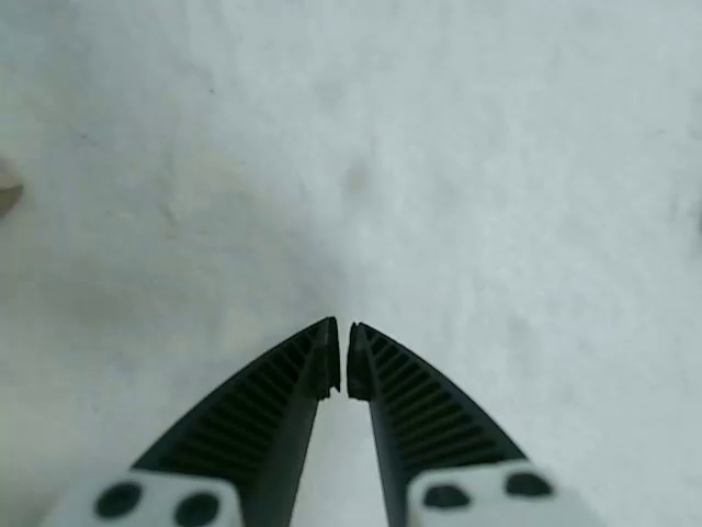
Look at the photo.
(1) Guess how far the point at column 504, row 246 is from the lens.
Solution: 12.6 centimeters
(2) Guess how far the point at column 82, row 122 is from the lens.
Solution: 11.7 centimeters
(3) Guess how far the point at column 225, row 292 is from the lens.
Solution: 13.0 centimeters
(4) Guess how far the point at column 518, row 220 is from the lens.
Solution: 12.4 centimeters
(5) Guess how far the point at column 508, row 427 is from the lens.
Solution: 14.0 centimeters
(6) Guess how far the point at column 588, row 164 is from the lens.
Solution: 12.0 centimeters
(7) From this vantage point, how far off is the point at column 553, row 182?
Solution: 12.1 centimeters
